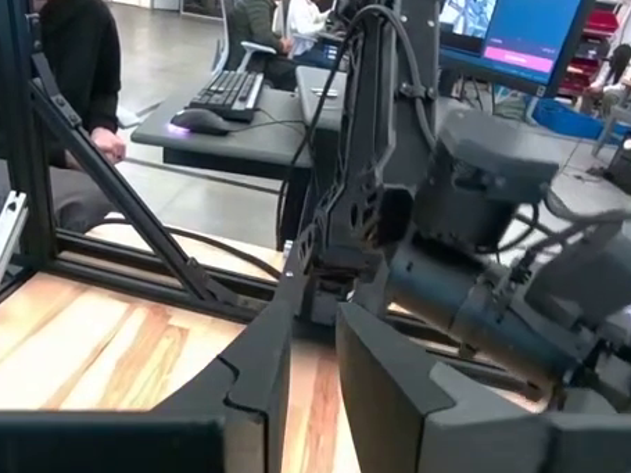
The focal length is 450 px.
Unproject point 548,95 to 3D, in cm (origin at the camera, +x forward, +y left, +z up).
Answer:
(69.8, -34.0, 20.8)

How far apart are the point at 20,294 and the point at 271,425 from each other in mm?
548

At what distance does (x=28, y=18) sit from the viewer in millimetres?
403

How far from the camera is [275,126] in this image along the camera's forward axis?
1.030 m

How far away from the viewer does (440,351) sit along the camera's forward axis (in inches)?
21.22

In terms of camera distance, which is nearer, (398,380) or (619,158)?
(398,380)

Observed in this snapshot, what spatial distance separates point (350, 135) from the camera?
1.283 feet

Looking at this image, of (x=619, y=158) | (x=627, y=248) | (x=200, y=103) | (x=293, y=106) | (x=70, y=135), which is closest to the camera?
(x=627, y=248)

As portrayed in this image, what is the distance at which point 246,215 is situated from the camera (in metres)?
2.609

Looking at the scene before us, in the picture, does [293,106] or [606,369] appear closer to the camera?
[606,369]

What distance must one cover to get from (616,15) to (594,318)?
5701 millimetres

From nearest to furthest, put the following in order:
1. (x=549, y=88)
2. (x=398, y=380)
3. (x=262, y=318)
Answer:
(x=398, y=380)
(x=262, y=318)
(x=549, y=88)

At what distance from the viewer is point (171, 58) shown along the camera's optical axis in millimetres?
4353

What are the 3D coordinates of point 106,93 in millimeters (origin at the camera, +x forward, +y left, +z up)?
(1206, 587, 400)

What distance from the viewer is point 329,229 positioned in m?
0.438

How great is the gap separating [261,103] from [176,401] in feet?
3.876

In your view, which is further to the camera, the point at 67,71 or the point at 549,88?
the point at 67,71

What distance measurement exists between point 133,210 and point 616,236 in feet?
1.403

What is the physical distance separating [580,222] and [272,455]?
0.247 m

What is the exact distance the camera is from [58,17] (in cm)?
101.2

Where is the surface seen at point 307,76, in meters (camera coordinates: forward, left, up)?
(1.247, 0.026, 0.439)

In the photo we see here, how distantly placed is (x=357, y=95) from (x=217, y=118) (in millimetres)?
593

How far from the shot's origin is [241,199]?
2810mm
